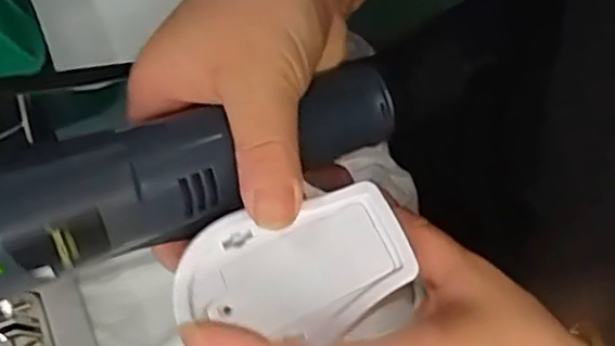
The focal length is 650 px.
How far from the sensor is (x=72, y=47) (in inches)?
18.45

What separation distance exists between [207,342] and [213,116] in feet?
0.314

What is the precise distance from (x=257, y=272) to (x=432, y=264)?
0.228ft

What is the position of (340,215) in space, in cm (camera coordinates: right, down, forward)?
(1.4, 1.7, 26.2)

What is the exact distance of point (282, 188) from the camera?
25.0 centimetres

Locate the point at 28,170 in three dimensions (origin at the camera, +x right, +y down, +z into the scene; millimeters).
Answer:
(-87, 1, 236)

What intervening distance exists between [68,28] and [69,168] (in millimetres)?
252

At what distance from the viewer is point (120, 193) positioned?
9.94 inches

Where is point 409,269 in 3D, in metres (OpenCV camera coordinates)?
(0.041, 0.038, 0.252)

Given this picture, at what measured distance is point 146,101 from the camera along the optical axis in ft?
0.911

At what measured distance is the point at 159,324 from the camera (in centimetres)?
39.5

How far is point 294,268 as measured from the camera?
25.8 centimetres

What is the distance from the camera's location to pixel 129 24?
18.50 inches

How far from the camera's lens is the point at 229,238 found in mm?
261

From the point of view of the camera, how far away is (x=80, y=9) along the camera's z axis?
469 millimetres

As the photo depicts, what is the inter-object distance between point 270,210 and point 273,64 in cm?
5.4

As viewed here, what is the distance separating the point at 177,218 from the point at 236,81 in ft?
0.189

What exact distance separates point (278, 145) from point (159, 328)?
0.622ft
